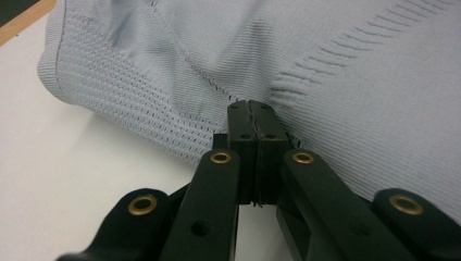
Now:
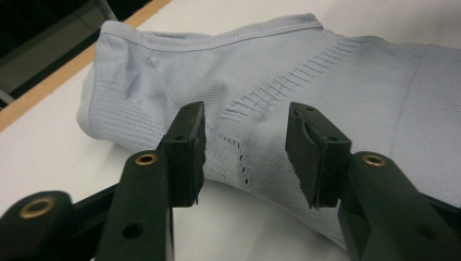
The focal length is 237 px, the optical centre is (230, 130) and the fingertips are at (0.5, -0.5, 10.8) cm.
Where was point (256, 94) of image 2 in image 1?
[314, 57]
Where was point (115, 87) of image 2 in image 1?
[96, 28]
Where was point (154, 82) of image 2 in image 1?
[155, 27]
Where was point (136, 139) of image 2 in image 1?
[130, 111]
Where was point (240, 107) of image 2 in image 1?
[293, 79]
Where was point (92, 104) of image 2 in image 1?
[61, 52]
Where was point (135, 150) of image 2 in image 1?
[128, 127]
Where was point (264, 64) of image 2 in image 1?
[328, 8]
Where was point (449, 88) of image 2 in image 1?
out of view
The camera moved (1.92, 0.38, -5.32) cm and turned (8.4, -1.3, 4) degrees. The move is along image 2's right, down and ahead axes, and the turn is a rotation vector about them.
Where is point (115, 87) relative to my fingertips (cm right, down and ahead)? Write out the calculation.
Match in image 1: (96, 28)
Lens distortion: small
With the camera's turn undone = (96, 28) rotated by (-8.4, 1.3, -4) degrees = (104, 77)
Disparity in x = 104 − 115 = -11 px
Pixels from centre = 104 − 230 = -126 px
Depth = (focal length × move right − pixels from centre × move ahead) / disparity = (237 × 1.92 − (-126) × (-5.32)) / (-11) = (455.04 − 670.32) / (-11) = -215.28 / (-11) = 19.6 cm
Right of the camera = (x − centre x) × depth / focal length = (115 − 230) × 19.6 / 237 = -9.5 cm
Down from the camera = (y − centre y) × depth / focal length = (87 − 130) × 19.6 / 237 = -3.6 cm
Offset = (right, down, depth) − fingertips = (-9.5, -3.6, 19.6) − (0.5, -0.5, 10.8) = (-10.0, -3.1, 8.8) cm
Between the fingers? no
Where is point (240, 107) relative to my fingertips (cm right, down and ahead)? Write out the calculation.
Match in image 1: (293, 79)
Lens distortion: small
With the camera's turn undone = (293, 79) rotated by (-8.4, 1.3, -4) degrees = (295, 110)
Disparity in x = 295 − 240 = 55 px
Pixels from centre = 295 − 230 = 65 px
Depth = (focal length × move right − pixels from centre × move ahead) / disparity = (237 × 1.92 − 65 × (-5.32)) / 55 = (455.04 − (-345.8)) / 55 = 800.84 / 55 = 14.6 cm
Right of the camera = (x − centre x) × depth / focal length = (240 − 230) × 14.6 / 237 = 0.6 cm
Down from the camera = (y − centre y) × depth / focal length = (107 − 130) × 14.6 / 237 = -1.4 cm
Offset = (right, down, depth) − fingertips = (0.6, -1.4, 14.6) − (0.5, -0.5, 10.8) = (0.1, -0.9, 3.8) cm
Between the fingers? no
